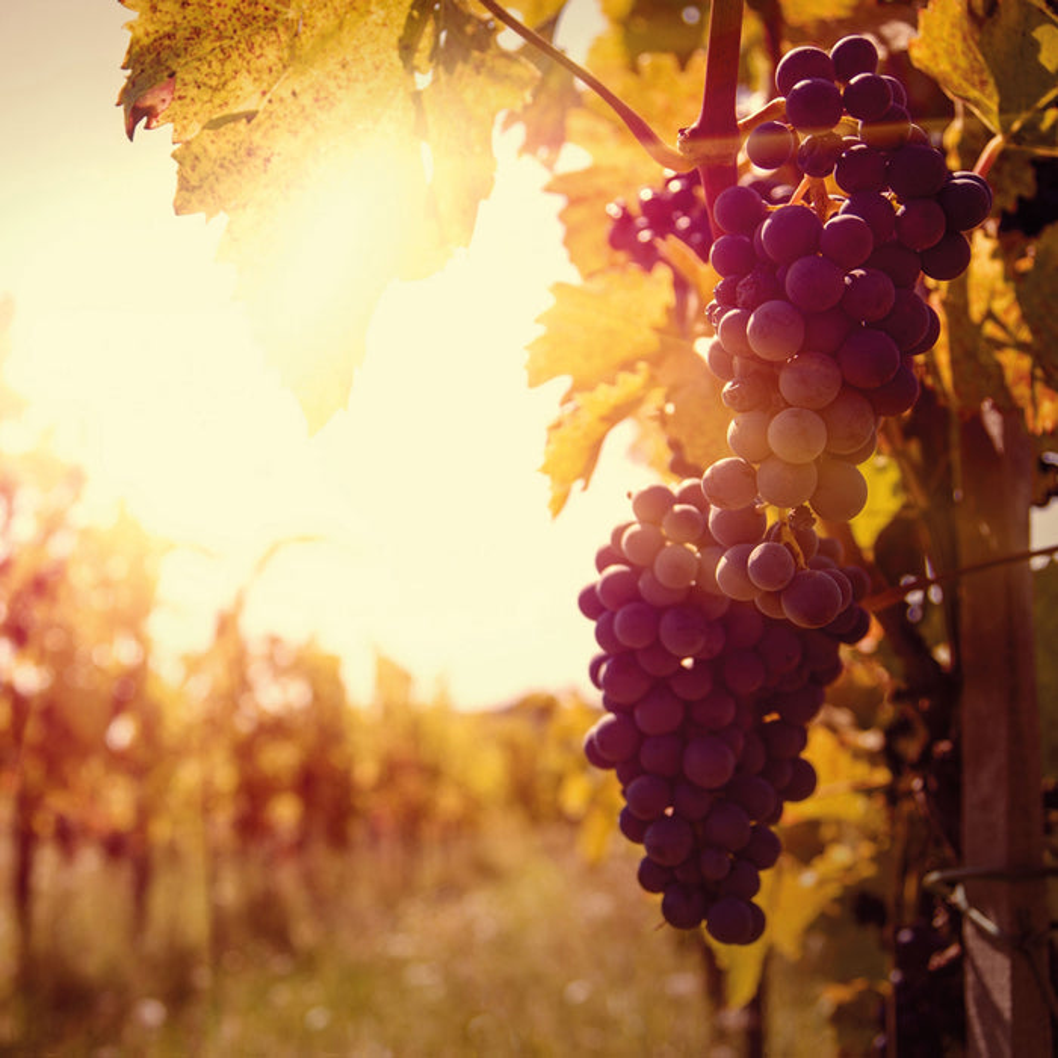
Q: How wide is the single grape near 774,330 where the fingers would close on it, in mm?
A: 15 millimetres
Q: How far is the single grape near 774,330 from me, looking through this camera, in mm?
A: 336 millimetres
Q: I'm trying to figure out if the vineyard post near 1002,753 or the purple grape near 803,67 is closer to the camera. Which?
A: The purple grape
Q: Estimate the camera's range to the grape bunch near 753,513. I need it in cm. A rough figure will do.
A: 37 centimetres
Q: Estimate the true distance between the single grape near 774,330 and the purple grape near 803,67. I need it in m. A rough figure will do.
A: 0.08 metres
